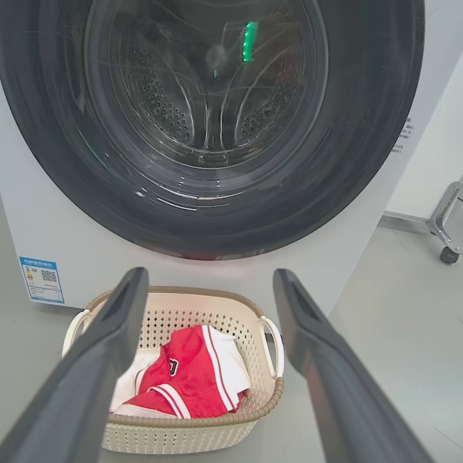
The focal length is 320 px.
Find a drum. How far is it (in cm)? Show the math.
Pixel: (155, 106)
Endpoints: (95, 82), (315, 87)
Apparent span = sqrt((315 - 95)^2 + (87 - 82)^2) = 220 px
Real span: about 27.7 cm
Depth = focal length * real span / apparent span = 320 * 27.7 / 220 = 40.3 cm
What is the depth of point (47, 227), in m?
0.516
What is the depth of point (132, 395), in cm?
43.4
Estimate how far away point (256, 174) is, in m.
0.449
